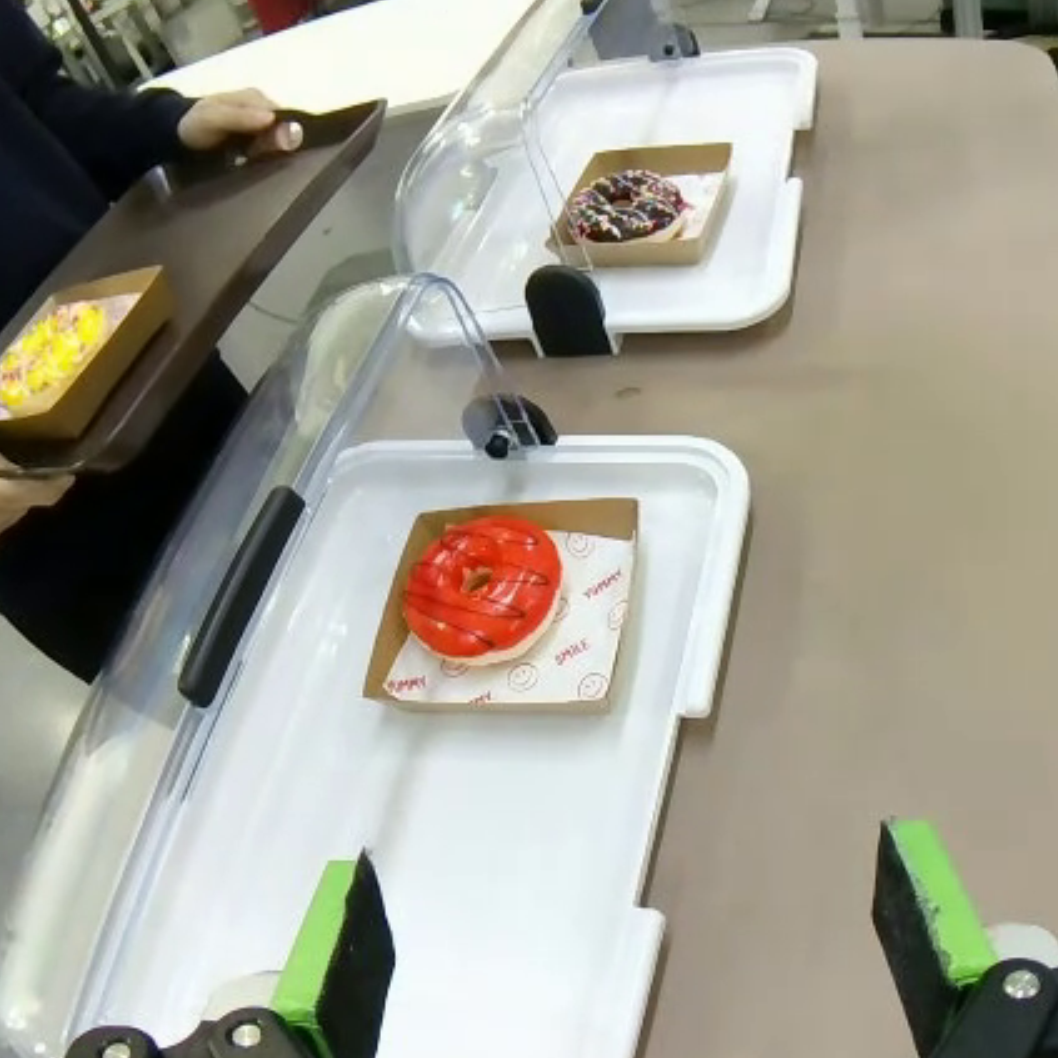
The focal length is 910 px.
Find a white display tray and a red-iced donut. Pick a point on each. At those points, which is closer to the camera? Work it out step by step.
White display tray: pixel (511, 826), depth ≈ 44.9 cm
Red-iced donut: pixel (483, 589), depth ≈ 50.0 cm
Comparison: 44.9 < 50.0
Closer to the camera: white display tray
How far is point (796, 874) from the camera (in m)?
0.406
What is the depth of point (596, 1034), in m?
0.365
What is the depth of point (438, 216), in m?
0.650
